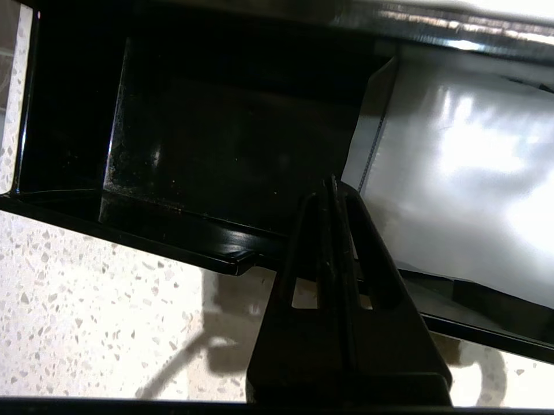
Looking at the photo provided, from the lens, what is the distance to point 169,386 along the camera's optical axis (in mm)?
175

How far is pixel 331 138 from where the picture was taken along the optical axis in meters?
0.143

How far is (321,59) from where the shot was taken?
14.0 cm

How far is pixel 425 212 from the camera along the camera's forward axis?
13.2cm

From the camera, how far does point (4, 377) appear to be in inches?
7.80

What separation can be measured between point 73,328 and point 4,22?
49.3 cm

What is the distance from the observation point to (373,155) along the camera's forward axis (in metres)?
0.134

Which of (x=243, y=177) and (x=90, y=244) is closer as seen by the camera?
(x=243, y=177)

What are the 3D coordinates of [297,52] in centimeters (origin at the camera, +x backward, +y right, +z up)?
(-14.1, 0.8, 5.8)

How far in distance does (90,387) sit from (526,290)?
7.76 inches

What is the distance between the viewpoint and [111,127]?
167 millimetres

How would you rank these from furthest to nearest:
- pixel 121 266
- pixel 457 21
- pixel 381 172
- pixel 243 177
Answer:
1. pixel 121 266
2. pixel 243 177
3. pixel 381 172
4. pixel 457 21

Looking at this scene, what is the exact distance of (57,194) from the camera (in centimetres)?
14.5

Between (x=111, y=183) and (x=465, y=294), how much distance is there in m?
0.152

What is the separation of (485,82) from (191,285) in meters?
0.140

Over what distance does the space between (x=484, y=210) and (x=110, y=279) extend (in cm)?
16.2

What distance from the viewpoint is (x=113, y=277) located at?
0.586 feet

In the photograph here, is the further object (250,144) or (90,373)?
(90,373)

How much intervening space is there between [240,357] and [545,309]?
120 mm

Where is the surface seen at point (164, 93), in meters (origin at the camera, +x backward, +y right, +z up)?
(-0.159, -0.047, 0.048)

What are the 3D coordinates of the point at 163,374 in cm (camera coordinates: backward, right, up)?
(-17.6, -5.2, -7.8)

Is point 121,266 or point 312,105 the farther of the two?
point 121,266

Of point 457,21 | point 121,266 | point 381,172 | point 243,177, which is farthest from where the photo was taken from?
point 121,266
